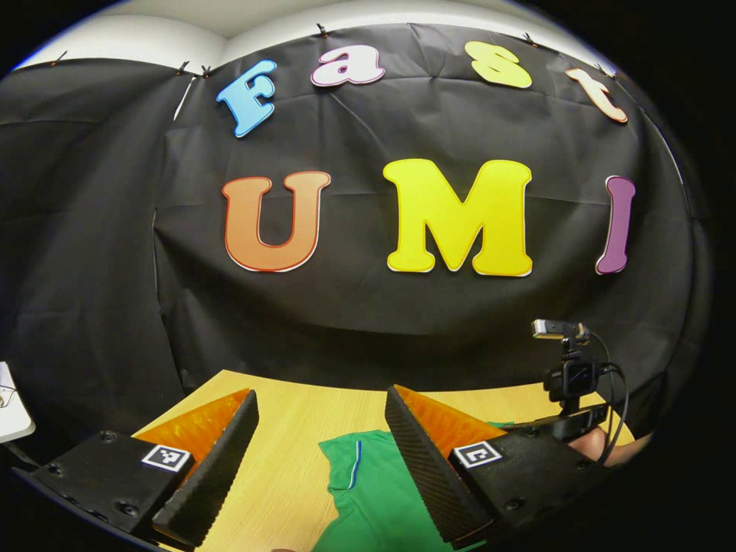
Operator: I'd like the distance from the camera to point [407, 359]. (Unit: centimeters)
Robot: 57 cm.
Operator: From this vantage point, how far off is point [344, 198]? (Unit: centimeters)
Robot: 52 cm.
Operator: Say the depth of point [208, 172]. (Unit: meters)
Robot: 0.51 m.
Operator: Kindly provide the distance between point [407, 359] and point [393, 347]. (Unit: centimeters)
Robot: 5 cm.
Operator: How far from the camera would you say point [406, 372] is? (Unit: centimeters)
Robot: 58 cm.
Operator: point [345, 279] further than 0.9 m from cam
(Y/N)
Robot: N.
